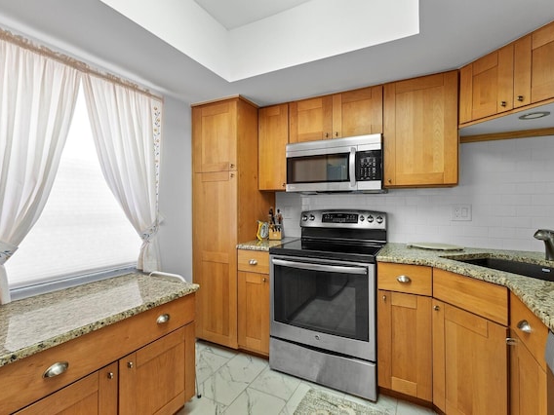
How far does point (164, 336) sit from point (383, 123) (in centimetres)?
203

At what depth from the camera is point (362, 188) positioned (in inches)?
81.4

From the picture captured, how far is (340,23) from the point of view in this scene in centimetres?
166

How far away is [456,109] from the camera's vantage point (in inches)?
72.7

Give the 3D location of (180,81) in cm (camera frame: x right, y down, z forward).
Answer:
(-71, -93, 207)

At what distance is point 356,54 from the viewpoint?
165 cm

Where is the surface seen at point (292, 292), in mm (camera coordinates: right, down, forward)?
(118, 647, 2101)

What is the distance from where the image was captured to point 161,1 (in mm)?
1540

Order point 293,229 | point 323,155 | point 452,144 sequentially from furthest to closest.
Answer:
point 293,229
point 323,155
point 452,144

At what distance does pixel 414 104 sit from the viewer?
1.97 meters

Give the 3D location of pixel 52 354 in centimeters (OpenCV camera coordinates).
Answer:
(-85, 56, 108)

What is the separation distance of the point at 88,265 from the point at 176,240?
72 cm

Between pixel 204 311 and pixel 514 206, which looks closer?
pixel 514 206

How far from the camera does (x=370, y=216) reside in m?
2.33

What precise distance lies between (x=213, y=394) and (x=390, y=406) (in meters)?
1.16

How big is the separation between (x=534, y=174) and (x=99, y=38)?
2820mm

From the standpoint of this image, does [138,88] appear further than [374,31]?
Yes

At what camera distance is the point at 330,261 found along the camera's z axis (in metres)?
1.92

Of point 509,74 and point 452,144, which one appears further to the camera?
point 452,144

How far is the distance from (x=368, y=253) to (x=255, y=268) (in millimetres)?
902

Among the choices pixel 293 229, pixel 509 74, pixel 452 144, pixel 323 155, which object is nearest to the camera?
pixel 509 74

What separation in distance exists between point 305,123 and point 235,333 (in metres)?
1.89

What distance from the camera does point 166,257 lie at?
2.37m
